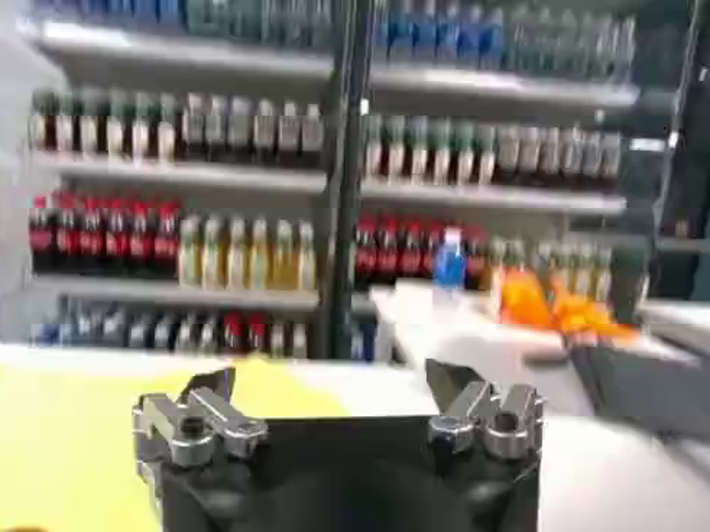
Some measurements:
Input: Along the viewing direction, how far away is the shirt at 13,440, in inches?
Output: I'd say 13.9 in.
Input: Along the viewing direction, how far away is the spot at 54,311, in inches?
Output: I'd say 54.3 in.
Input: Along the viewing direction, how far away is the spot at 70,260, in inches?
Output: I'd say 51.8 in.
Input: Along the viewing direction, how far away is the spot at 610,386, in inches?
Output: I'd say 20.7 in.
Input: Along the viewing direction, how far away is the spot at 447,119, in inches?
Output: I'd say 59.4 in.
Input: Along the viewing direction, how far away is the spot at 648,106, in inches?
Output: I'd say 60.7 in.
